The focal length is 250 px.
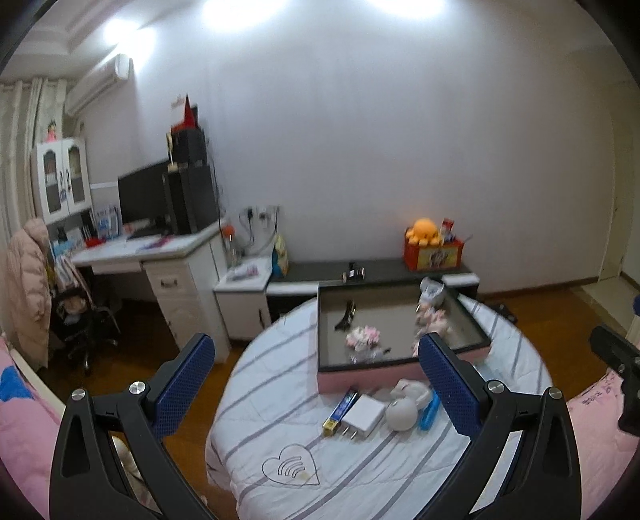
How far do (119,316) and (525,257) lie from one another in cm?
358.0

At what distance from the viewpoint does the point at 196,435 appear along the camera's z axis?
84.1 centimetres

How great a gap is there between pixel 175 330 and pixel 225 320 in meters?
0.313

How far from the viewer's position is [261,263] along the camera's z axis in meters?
1.484

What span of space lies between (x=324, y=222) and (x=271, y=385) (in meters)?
1.203

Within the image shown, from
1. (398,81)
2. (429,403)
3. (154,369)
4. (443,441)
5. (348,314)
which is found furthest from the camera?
(154,369)

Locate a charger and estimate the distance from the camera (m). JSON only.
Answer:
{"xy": [364, 414], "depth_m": 0.269}

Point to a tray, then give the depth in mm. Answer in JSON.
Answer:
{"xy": [400, 370], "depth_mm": 312}

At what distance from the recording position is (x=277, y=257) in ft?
4.474

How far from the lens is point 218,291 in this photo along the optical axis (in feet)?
4.141

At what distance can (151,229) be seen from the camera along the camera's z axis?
4.543 ft

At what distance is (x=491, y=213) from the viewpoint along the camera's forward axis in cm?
133.3

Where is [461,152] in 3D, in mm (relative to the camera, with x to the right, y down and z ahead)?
(905, -684, 1208)

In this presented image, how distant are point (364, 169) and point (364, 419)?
4.284 ft

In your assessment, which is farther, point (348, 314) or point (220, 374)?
point (220, 374)

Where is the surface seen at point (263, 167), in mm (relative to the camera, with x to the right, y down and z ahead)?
(-296, -567, 1354)

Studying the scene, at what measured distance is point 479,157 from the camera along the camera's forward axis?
120.3 cm

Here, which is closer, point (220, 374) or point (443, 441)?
point (443, 441)

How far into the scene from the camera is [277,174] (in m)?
1.367
